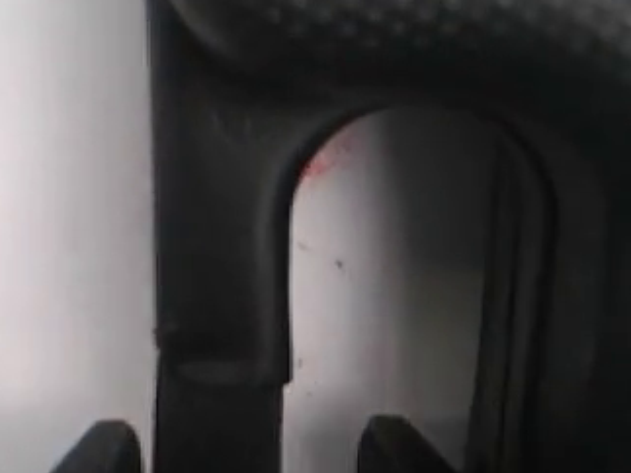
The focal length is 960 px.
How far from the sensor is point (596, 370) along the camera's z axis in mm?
89

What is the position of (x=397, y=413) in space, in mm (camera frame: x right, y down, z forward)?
(12, 25, 139)

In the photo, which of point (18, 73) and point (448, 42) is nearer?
point (448, 42)

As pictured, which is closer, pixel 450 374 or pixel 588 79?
pixel 588 79

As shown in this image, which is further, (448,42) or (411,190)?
(411,190)

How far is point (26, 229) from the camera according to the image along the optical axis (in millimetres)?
128

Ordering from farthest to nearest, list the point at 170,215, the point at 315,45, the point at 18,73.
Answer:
1. the point at 18,73
2. the point at 170,215
3. the point at 315,45

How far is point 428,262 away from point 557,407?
4.2 cm

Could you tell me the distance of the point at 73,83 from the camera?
0.408 ft

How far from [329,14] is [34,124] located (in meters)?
0.066

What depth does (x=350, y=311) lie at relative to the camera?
0.443 feet

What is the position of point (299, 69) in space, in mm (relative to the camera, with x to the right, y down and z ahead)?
(-1, -13, 76)

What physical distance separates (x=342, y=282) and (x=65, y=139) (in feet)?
0.139

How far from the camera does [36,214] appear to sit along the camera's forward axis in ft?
0.418

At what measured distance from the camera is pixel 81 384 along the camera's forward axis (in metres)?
0.133

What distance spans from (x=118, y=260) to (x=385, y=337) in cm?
3.9

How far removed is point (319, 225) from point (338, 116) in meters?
0.044

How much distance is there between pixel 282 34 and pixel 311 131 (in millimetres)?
20

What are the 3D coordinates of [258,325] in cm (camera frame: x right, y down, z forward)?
(-0.6, 0.9, 9.7)

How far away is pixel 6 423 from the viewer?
0.438 ft

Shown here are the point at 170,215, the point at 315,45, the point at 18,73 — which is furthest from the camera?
the point at 18,73

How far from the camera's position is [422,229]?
0.437 ft

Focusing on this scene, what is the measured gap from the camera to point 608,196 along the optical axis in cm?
8.4
